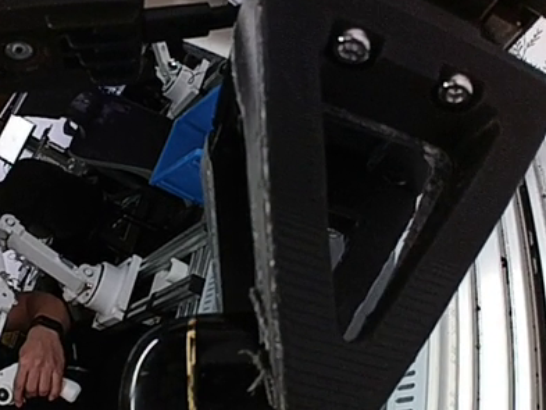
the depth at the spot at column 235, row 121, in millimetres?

Roughly 125 millimetres.

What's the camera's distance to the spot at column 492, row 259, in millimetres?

That's 356 millimetres.

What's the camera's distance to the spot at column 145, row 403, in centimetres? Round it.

Somewhere near 7 centimetres.

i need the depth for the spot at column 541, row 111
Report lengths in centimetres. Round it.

Close to 8 centimetres.

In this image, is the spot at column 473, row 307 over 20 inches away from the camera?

no

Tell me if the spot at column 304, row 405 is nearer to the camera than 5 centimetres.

no

